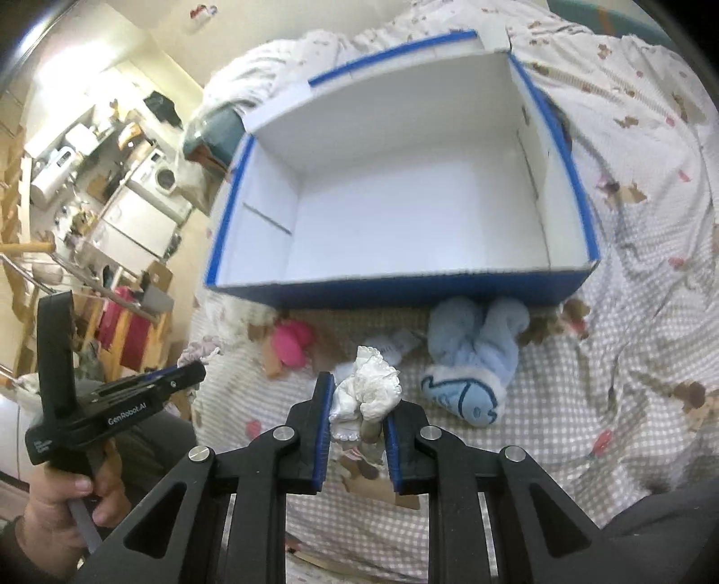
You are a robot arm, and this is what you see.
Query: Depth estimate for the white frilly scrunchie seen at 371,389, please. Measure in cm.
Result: 9.1 cm.
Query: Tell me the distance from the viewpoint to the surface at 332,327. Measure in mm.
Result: 302 mm.
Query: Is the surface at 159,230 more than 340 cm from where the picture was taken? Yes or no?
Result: No.
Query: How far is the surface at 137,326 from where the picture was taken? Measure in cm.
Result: 128.8 cm.
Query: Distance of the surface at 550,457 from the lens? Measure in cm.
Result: 13.8 cm.
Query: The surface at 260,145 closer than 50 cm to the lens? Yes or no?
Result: Yes.
